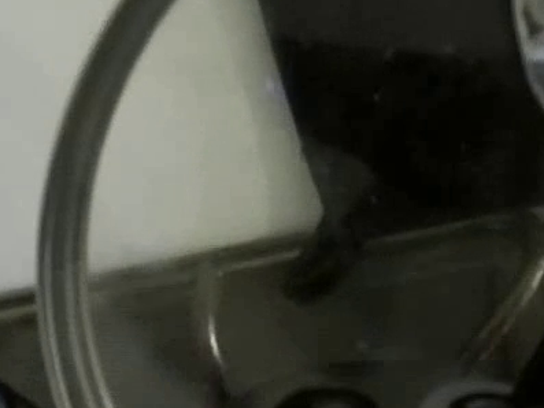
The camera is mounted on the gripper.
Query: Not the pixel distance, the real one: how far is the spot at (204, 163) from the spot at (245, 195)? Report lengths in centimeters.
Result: I'd say 1.6 centimeters.
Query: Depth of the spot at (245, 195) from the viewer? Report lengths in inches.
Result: That's 12.9 inches.
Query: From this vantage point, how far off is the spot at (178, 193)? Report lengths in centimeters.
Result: Approximately 33.0 centimeters.
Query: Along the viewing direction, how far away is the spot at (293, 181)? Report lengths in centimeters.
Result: About 32.5 centimeters.
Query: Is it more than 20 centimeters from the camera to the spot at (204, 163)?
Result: Yes.
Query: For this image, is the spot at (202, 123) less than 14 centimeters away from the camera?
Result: No.
